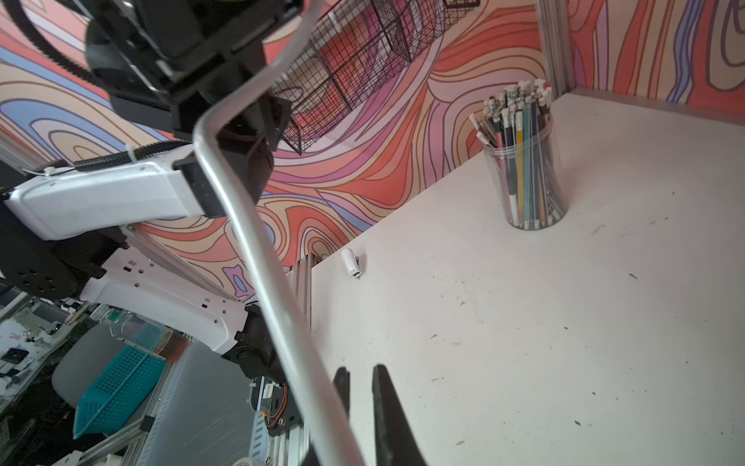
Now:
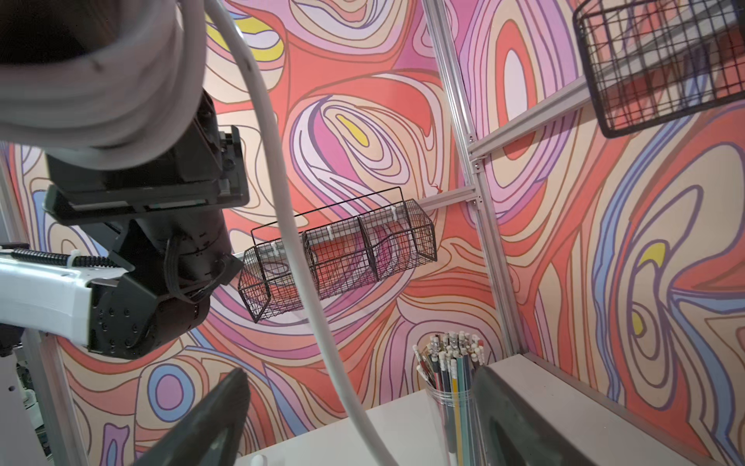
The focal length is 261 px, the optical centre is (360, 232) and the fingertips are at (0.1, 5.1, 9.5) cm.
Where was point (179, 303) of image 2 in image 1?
[260, 154]
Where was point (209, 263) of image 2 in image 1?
[262, 112]
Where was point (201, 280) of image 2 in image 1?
[260, 132]
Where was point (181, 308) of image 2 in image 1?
[260, 159]
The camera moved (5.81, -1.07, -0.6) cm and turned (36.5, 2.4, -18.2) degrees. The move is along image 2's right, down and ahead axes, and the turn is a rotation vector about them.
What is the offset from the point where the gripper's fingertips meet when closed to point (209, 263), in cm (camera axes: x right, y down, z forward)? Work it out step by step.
Same point in image 1: (262, 112)
Lens distortion: small
Corrected for the turn = (262, 112) rotated by (-36.5, -2.4, 18.2) degrees = (273, 259)
Disparity in x = 273 - 209 = 64 px
Pixels from centre = 273 - 360 = -87 px
Depth = (focal length * move right - pixels from centre * move ahead) / disparity = (261 * 5.81 - (-87) * (-0.6)) / 64 = (1516.41 - 52.2) / 64 = 1464.21 / 64 = 22.9 cm
Right of the camera ≈ -13.1 cm
Down from the camera ≈ 2.5 cm
From the fingertips = (right, down, depth) - fingertips = (-13.1, 2.5, 22.9) - (0.1, 5.1, 9.5) = (-13.2, -2.6, 13.4) cm
Between the fingers? no
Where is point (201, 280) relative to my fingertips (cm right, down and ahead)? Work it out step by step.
Same point in image 1: (260, 132)
Lens distortion: small
Corrected for the turn = (260, 132) rotated by (-36.5, -2.4, 18.2) degrees = (263, 274)
Disparity in x = 263 - 201 = 62 px
Pixels from centre = 263 - 360 = -97 px
Depth = (focal length * move right - pixels from centre * move ahead) / disparity = (261 * 5.81 - (-97) * (-0.6)) / 62 = (1516.41 - 58.2) / 62 = 1458.21 / 62 = 23.5 cm
Right of the camera ≈ -14.2 cm
Down from the camera ≈ 4.0 cm
From the fingertips = (right, down, depth) - fingertips = (-14.2, 4.0, 23.5) - (0.1, 5.1, 9.5) = (-14.3, -1.1, 14.0) cm
Between the fingers? no
